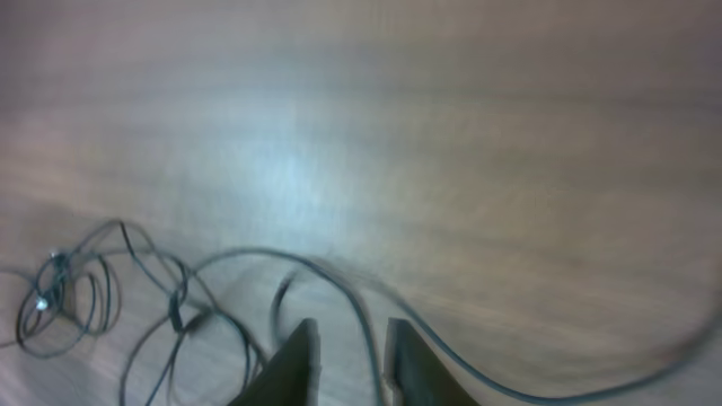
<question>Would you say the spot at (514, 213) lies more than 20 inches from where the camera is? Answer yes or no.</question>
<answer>no</answer>
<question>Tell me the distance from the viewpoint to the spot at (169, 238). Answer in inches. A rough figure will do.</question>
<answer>14 inches</answer>
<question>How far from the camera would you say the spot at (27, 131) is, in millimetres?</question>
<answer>505 millimetres</answer>
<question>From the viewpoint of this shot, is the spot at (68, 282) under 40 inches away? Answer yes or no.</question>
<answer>yes</answer>
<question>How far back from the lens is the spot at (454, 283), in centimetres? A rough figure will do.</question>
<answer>25 centimetres</answer>
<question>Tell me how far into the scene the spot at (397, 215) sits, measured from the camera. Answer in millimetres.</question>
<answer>274 millimetres</answer>
